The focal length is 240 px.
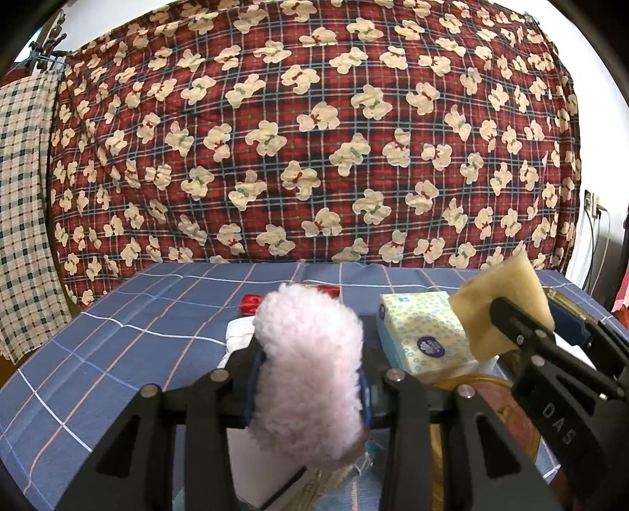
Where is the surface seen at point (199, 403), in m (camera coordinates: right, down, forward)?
(-0.033, 0.041, 0.060)

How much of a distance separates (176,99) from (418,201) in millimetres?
548

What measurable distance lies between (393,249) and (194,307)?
39.7 cm

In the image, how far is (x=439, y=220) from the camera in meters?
0.452

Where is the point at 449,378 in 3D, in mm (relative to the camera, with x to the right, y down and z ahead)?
(114, 88, 155)

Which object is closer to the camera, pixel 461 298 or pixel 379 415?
pixel 379 415

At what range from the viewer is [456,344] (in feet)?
0.567

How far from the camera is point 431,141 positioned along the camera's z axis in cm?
38.0

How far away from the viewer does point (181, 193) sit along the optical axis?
17.10 inches

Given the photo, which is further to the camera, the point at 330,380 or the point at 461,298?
the point at 461,298

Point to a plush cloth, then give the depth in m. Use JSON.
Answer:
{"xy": [311, 377], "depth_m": 0.074}

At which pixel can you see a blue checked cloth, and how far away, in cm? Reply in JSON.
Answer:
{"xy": [130, 315], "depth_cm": 29.8}

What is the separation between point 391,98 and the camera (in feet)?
1.133

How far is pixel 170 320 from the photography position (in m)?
0.296

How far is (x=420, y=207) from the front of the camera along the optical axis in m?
0.438

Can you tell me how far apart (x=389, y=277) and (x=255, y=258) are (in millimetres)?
279

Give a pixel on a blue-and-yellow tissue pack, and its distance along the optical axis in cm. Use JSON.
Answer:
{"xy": [421, 334], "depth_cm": 19.2}

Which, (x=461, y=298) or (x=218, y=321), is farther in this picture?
(x=218, y=321)

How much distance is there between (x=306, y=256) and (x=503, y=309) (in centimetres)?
41.0

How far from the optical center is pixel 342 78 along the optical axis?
33.8 centimetres
